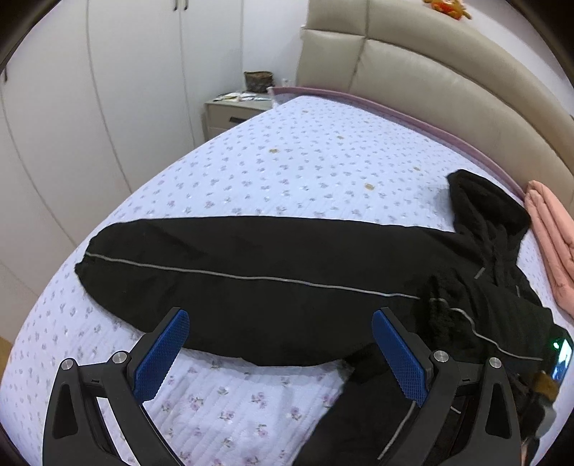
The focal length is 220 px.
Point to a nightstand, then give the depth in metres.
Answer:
(237, 111), 1.046 metres

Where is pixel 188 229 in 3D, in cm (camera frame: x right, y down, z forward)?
(-13.7, -2.1, 30.0)

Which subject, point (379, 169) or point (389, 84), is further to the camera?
point (389, 84)

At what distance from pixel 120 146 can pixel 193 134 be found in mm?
508

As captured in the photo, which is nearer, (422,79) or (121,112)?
(422,79)

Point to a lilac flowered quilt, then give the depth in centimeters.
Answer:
(287, 169), 44.1 centimeters

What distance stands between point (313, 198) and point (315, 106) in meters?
0.586

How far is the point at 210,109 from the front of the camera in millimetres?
1104

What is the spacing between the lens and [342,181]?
425 millimetres

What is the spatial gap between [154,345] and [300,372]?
0.193 m

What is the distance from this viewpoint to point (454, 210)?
15.66 inches

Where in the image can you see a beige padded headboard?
(448, 86)

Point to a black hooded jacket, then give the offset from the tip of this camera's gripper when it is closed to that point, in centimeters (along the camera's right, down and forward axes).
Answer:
(273, 283), offset (-1.0, 1.0, 11.5)

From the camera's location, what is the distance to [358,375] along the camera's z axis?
0.199 m

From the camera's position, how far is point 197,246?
280mm

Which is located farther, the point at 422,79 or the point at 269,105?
the point at 269,105

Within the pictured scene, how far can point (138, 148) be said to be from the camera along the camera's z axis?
907 millimetres

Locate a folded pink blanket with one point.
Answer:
(553,237)

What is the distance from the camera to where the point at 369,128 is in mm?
642

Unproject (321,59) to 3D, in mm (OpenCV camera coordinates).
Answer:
(179, -837, 725)

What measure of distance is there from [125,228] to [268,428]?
0.348m

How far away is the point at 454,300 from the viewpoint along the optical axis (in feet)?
0.730
